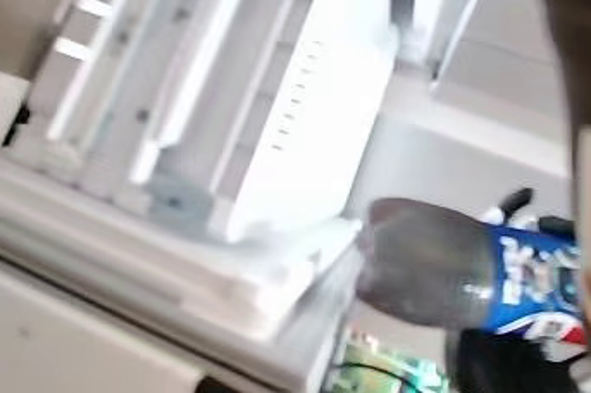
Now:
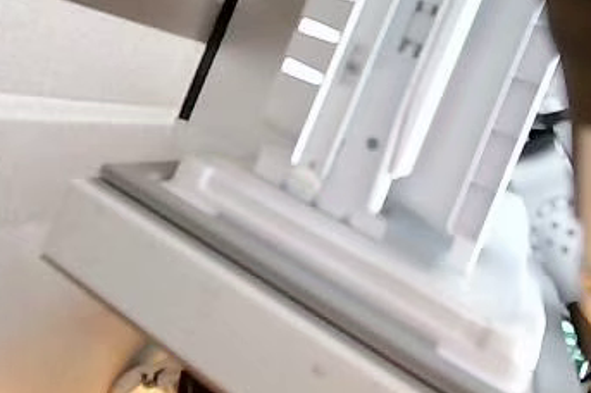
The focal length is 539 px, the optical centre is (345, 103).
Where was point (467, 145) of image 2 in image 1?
[234, 108]
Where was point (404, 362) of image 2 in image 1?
[128, 312]
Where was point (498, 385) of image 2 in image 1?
[239, 332]
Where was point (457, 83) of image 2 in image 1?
[227, 50]
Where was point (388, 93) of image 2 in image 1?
[159, 64]
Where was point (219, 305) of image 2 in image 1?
out of view
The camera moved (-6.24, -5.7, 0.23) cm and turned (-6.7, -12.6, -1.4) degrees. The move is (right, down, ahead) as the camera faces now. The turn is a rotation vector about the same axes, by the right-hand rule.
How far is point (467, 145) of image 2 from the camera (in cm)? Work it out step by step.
Match in image 1: (234, 108)
Lens distortion: small
Corrected for the turn = (234, 108) rotated by (6.7, 12.6, 1.4) degrees = (355, 44)
Parallax in x = 355 - 467 = -112 px
Pixels from centre = 355 - 345 = 10 px
Depth = (focal length × move right - pixels from centre × move ahead) / parallax = (539 × (-6.24) - 10 × 0.23) / (-112) = (-3363.36 - 2.3) / (-112) = -3365.66 / (-112) = 30.1 cm
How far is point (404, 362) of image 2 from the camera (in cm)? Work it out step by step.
Match in image 1: (128, 312)
Lens distortion: small
Corrected for the turn = (128, 312) rotated by (6.7, 12.6, 1.4) degrees = (258, 229)
Parallax in x = 258 - 404 = -146 px
Pixels from centre = 258 - 345 = -87 px
Depth = (focal length × move right - pixels from centre × move ahead) / parallax = (539 × (-6.24) - (-87) × 0.23) / (-146) = (-3363.36 - (-20.01)) / (-146) = -3343.35 / (-146) = 22.9 cm
